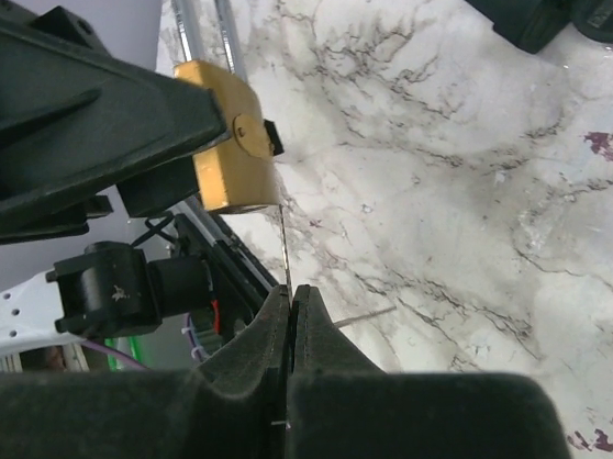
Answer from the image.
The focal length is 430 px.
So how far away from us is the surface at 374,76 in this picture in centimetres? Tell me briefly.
About 27.5 cm from the camera.

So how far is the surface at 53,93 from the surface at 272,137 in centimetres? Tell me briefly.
I get 7.9 cm.

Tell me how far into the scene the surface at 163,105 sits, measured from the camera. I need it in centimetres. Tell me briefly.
12.2 cm or so.

